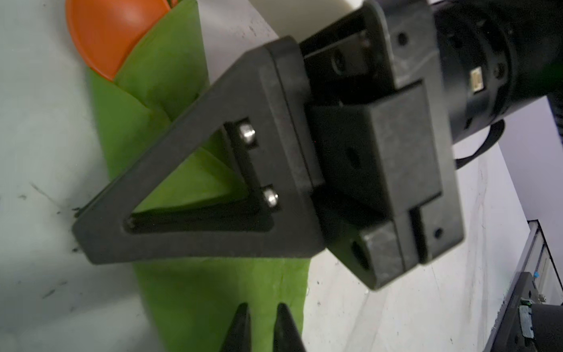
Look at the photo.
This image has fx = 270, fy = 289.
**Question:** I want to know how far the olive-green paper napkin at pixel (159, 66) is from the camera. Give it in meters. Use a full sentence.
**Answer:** From the viewpoint of this photo, the olive-green paper napkin at pixel (159, 66) is 0.107 m away.

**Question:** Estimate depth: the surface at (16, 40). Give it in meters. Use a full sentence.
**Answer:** Along the camera's viewing axis, the surface at (16, 40) is 0.092 m out.

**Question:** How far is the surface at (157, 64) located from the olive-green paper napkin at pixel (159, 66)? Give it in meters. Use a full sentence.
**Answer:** The straight-line distance between the surface at (157, 64) and the olive-green paper napkin at pixel (159, 66) is 0.001 m.

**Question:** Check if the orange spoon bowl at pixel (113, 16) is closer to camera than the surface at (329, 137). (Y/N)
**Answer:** N

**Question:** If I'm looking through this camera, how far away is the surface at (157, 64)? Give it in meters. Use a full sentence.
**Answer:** Relative to the camera, the surface at (157, 64) sits at a depth of 0.106 m.

